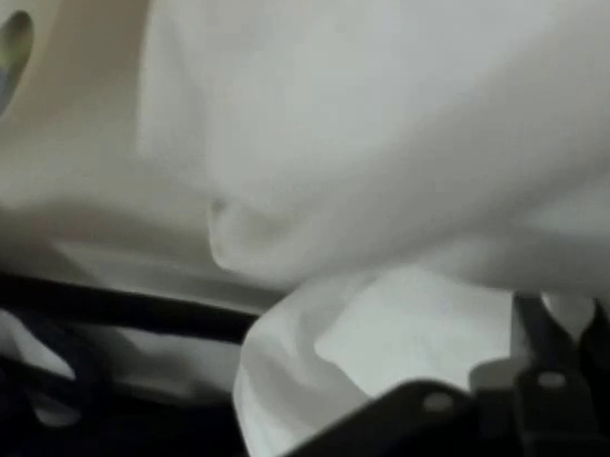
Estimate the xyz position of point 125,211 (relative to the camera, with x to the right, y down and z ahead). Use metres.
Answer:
(-0.054, -0.005, 0.257)

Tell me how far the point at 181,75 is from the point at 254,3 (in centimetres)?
2.8

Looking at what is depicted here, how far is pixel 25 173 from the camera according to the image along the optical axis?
25.4cm

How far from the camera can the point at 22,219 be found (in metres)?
0.264

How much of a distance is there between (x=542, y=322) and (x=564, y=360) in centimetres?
1.5

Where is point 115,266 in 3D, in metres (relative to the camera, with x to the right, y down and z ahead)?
(-0.060, 0.013, 0.271)

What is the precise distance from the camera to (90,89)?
0.771ft

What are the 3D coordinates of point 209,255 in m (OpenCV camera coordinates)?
(-0.030, 0.009, 0.265)

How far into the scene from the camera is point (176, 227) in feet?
0.849

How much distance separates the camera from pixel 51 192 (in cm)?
25.7

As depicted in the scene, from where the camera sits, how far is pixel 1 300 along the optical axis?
26.9 centimetres

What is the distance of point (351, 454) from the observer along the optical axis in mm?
106

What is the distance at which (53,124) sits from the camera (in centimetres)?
24.3

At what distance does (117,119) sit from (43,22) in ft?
0.113

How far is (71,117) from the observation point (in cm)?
24.1
